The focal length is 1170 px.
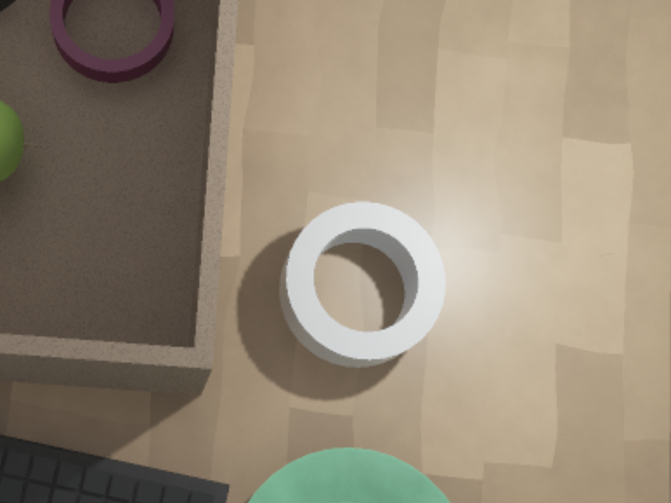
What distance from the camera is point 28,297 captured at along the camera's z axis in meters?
0.853

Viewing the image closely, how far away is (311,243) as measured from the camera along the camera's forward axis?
0.848 meters

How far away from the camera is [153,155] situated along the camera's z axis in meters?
0.891

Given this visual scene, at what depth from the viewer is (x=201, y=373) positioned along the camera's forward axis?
2.374 feet

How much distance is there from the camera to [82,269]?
864 mm

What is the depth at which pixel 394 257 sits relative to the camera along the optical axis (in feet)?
2.937

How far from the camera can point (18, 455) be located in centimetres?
81.5
